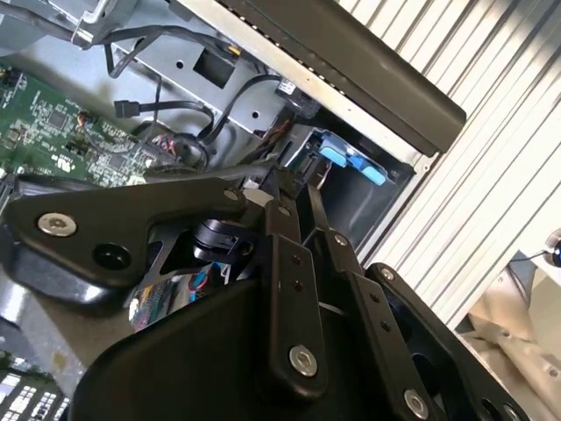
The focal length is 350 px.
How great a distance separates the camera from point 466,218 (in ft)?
1.394

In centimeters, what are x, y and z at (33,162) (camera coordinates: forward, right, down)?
(30.8, -22.1, -4.2)

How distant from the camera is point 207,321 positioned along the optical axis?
2.78 inches

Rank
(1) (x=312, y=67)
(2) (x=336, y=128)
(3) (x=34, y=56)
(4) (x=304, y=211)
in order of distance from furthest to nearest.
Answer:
1. (3) (x=34, y=56)
2. (2) (x=336, y=128)
3. (1) (x=312, y=67)
4. (4) (x=304, y=211)

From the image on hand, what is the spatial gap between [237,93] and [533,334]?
767 mm

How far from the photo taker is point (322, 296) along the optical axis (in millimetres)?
107

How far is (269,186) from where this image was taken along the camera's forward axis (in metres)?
0.138

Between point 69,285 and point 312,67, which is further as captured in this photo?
point 312,67

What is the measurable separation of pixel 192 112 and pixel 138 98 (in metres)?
0.050

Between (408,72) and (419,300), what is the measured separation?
0.140 m

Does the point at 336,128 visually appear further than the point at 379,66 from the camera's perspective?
Yes

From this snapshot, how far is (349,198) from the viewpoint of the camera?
28.0cm

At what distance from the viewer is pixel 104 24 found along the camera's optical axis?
19.0 cm

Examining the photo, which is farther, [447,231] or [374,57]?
[447,231]

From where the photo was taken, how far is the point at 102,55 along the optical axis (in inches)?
11.92

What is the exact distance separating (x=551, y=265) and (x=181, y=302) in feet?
1.977

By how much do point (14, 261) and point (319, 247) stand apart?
85 millimetres

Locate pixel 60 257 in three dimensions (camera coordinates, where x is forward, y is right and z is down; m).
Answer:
(0.062, -0.039, 0.009)

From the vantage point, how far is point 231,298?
0.261 ft

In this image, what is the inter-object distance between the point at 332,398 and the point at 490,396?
0.139ft

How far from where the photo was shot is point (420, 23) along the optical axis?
34.5 centimetres

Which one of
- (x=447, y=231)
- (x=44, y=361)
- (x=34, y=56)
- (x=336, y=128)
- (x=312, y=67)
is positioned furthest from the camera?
(x=447, y=231)

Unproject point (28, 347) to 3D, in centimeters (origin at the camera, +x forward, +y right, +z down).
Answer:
(6.5, -4.8, 2.6)
